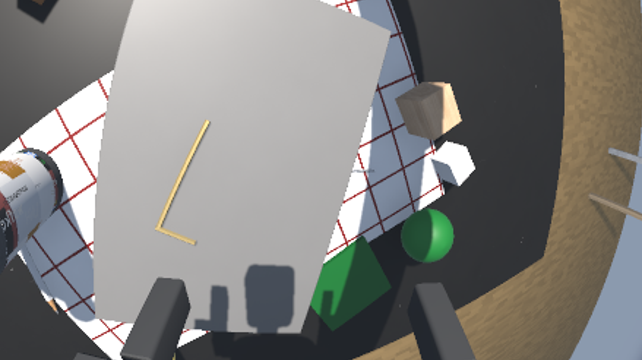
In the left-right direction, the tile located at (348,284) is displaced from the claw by two inches to the right.
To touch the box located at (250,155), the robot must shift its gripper one inch to the left, zero inches up and four inches forward.
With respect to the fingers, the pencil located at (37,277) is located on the left.
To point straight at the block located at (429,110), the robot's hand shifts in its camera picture up.
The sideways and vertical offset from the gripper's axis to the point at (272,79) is one inch to the left and two inches up.
